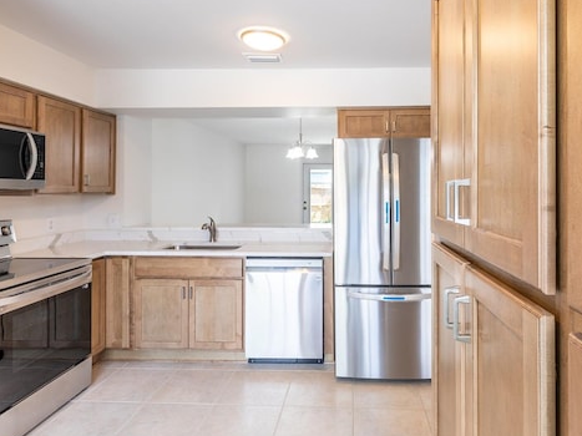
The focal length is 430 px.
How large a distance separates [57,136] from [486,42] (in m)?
3.09

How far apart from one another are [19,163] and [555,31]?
279 centimetres

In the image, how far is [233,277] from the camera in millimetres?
3344

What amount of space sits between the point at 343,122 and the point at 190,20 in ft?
4.80

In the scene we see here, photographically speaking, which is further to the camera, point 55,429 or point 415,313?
point 415,313

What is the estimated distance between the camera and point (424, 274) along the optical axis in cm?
301

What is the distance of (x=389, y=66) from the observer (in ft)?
10.9

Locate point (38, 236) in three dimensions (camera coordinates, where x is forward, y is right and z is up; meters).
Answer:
(3.29, -1.92, -0.13)

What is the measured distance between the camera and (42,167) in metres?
2.73

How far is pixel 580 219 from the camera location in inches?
20.6

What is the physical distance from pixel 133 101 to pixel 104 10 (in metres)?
1.19

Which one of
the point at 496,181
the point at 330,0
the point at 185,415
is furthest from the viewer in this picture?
the point at 185,415

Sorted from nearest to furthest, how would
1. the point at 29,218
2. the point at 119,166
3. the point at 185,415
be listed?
the point at 185,415 → the point at 29,218 → the point at 119,166

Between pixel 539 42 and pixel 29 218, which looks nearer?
pixel 539 42

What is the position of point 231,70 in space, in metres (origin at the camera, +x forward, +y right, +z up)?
(3.39, -0.48, 1.18)

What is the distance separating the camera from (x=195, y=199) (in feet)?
18.9

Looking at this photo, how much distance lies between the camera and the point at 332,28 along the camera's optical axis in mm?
2553

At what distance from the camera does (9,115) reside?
2652 millimetres

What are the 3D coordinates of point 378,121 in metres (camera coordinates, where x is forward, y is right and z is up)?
(3.42, 0.70, 0.78)

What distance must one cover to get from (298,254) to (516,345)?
2567 millimetres

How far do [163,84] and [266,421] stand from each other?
8.52 ft

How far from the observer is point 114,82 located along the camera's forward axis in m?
3.48

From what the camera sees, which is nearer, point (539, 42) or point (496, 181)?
point (539, 42)
